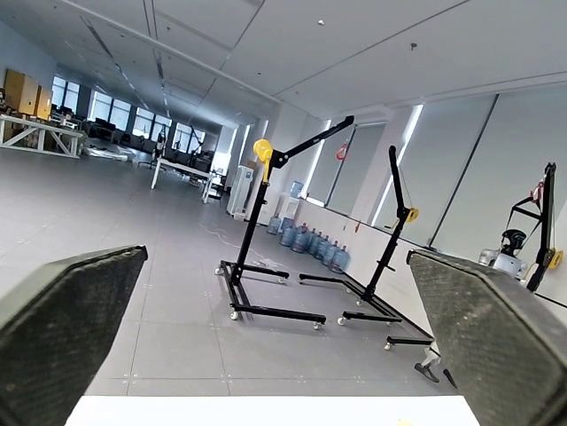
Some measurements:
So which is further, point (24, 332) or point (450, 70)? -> It's point (450, 70).
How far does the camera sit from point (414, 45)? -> Somewhere near 2.36 m.
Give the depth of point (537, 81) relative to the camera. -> That's 2.20 m.
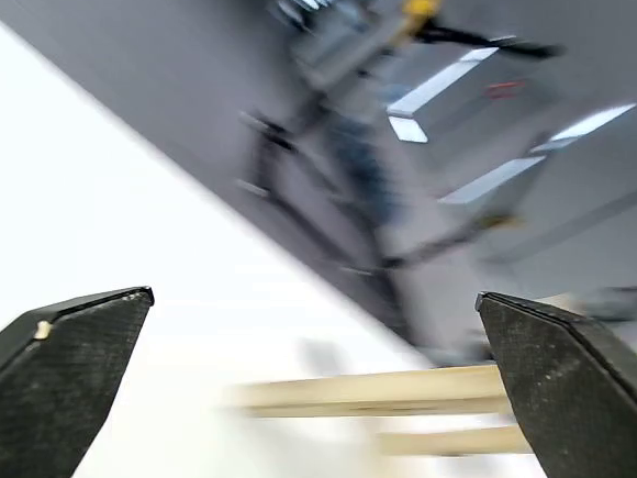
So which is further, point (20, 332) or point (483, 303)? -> It's point (483, 303).
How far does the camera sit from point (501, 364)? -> Somewhere near 0.09 m.
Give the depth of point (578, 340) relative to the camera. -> That's 0.06 m.
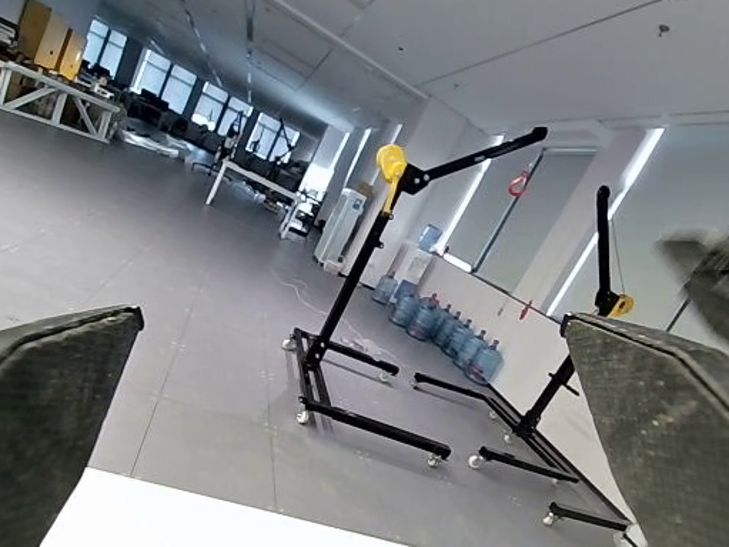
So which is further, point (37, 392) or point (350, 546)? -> It's point (350, 546).
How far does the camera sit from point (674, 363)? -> Somewhere near 0.07 m.
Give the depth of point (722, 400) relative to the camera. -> That's 0.06 m.
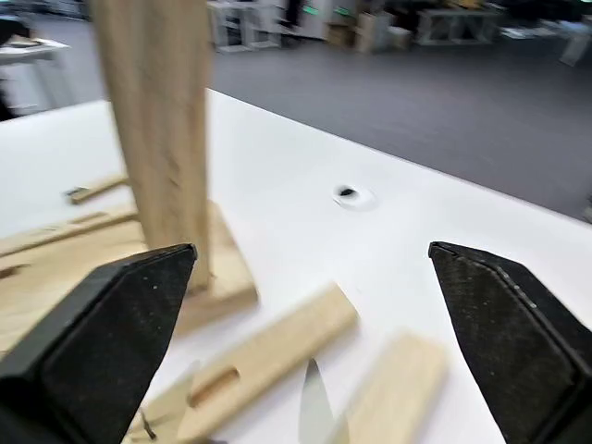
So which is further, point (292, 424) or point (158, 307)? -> It's point (292, 424).
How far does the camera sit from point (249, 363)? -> Somewhere near 0.20 m.
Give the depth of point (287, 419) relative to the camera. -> That's 0.19 m.
